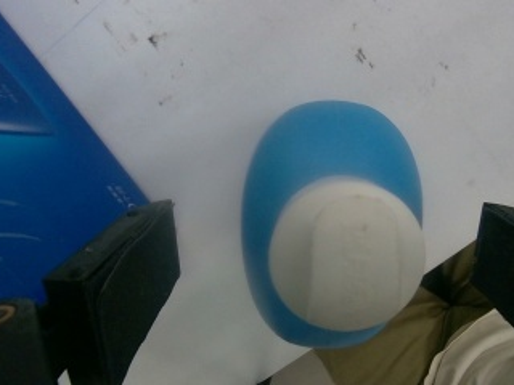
How wide does the hand have to open to take the white cap (millimeters)? A rough figure will do. Tell me briefly.

Around 28 mm, I'd say.

Which is nearest the camera out of the white cap and the bottle? Tell me briefly.

It looks like the white cap is nearer.

